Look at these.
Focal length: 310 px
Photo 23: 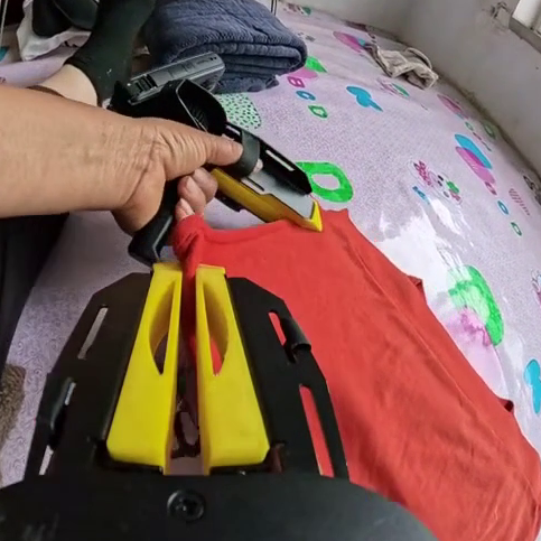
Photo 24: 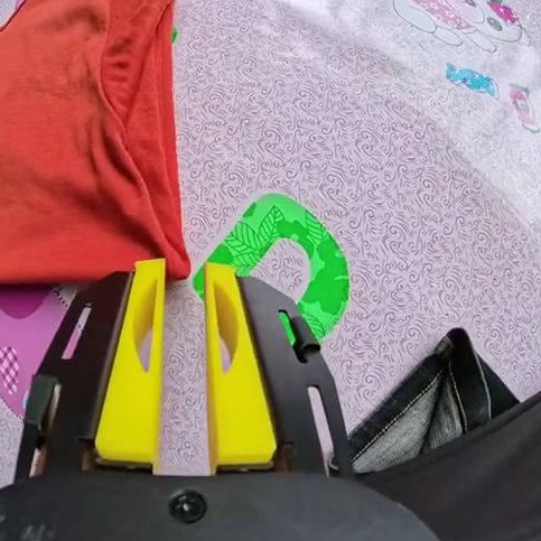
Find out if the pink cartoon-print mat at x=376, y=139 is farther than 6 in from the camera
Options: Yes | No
Yes
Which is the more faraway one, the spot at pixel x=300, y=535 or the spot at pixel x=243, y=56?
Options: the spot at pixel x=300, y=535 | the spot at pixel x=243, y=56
the spot at pixel x=243, y=56
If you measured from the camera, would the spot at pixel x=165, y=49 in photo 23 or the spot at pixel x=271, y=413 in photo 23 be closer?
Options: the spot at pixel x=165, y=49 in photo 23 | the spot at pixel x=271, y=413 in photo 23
the spot at pixel x=271, y=413 in photo 23
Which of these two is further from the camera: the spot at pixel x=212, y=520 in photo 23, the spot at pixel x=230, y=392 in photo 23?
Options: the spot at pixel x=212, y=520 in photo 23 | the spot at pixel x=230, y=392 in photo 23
the spot at pixel x=230, y=392 in photo 23
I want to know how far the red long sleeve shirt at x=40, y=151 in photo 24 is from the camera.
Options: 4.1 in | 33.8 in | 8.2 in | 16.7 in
8.2 in
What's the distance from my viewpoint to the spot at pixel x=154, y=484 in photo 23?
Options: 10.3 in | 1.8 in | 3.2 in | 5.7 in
1.8 in
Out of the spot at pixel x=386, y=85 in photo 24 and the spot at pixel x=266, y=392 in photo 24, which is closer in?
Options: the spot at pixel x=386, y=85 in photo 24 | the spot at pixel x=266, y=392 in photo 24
the spot at pixel x=266, y=392 in photo 24
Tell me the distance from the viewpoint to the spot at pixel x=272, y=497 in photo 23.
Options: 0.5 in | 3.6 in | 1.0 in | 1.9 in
1.9 in
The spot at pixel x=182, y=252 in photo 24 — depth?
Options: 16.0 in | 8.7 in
8.7 in
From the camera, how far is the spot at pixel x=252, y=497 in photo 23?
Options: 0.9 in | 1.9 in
1.9 in
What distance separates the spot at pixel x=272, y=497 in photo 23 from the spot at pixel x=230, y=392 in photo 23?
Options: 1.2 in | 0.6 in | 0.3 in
1.2 in
